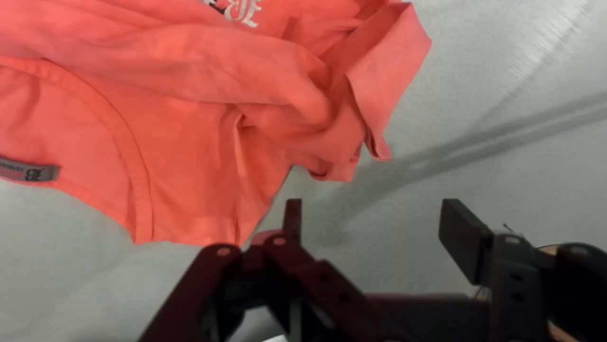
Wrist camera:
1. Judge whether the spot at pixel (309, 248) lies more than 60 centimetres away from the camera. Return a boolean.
false
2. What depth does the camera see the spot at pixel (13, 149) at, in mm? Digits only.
240
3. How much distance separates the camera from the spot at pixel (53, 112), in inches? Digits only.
9.4
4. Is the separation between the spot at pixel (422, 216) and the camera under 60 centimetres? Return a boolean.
true
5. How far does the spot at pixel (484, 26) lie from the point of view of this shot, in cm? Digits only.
27.0
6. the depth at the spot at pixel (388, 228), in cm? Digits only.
34.6
